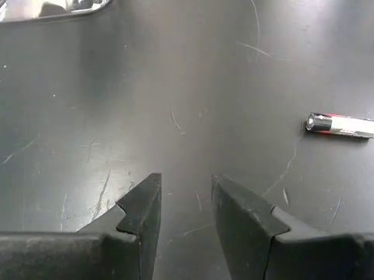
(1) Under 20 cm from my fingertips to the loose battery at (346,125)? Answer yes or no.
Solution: Yes
